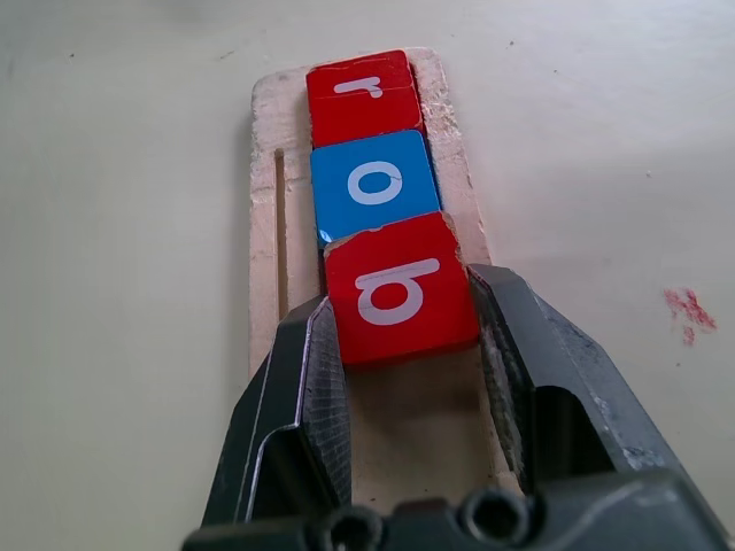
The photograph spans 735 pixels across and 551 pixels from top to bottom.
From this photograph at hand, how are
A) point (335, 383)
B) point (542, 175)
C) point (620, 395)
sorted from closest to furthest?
point (620, 395)
point (335, 383)
point (542, 175)

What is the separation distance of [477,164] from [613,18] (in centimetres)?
8.1

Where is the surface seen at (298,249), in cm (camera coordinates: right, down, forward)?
(-1.7, -0.7, 12.1)

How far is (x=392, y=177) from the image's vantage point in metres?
0.113

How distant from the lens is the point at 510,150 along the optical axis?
0.433 feet

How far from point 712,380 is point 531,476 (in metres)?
0.065

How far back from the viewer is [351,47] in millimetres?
159

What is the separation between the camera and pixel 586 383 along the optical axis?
0.062 m

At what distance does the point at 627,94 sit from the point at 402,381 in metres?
0.114

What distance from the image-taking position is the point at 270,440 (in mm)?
62

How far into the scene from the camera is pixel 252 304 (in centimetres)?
11.4

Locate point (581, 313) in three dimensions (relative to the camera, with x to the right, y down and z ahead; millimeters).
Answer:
(54, 9, 111)

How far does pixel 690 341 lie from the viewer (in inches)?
4.17

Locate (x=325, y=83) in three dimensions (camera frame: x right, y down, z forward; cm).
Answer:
(-1.1, -5.8, 13.6)

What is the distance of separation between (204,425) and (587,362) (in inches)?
3.36

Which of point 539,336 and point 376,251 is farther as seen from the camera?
point 376,251

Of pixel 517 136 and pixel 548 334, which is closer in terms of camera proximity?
pixel 548 334

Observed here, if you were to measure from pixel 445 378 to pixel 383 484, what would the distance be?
0.027 metres

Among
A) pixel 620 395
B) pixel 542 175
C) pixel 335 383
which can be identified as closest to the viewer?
pixel 620 395

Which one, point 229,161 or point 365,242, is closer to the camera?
point 365,242

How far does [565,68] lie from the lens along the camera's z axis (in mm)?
146

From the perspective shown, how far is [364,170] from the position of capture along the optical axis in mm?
114

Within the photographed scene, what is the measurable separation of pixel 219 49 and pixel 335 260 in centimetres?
10.9
